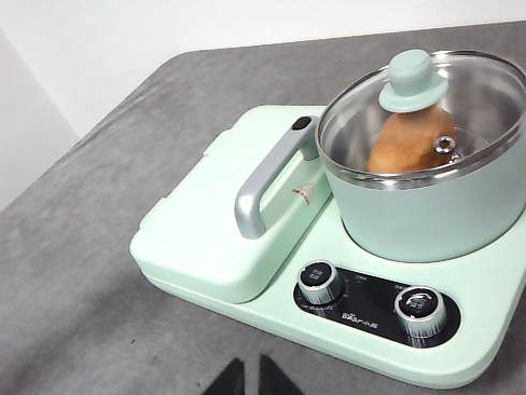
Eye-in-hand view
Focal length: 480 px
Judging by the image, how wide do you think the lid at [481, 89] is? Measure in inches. 3.7 inches.
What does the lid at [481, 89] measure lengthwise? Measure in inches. 5.9 inches.
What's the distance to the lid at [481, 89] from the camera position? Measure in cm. 36.9 centimeters.
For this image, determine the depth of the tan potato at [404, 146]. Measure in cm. 36.4 centimeters.
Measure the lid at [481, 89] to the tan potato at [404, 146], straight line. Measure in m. 0.073 meters.
